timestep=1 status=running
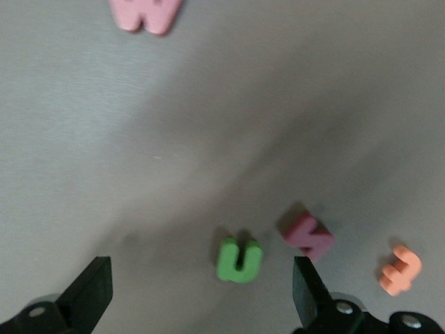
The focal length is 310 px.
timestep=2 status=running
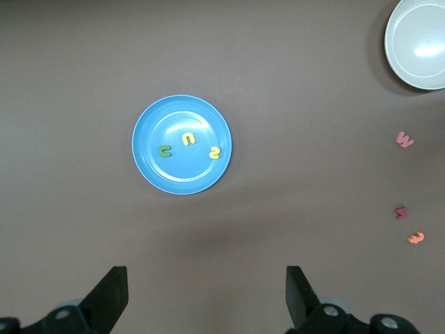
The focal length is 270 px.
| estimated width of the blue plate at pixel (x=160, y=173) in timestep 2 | 7.9 inches. |
